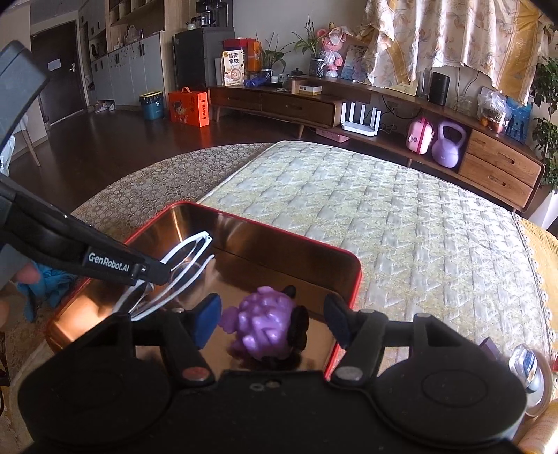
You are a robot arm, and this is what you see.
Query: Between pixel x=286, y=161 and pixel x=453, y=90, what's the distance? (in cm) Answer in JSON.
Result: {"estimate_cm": 159.3}
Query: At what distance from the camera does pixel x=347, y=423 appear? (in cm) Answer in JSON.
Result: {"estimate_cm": 4.1}
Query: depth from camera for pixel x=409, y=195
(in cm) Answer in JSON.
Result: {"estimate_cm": 37.5}
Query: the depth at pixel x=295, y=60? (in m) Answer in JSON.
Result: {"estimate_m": 1.678}
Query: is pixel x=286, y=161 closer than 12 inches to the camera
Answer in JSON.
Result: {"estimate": false}
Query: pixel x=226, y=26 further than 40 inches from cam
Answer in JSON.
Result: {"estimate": true}
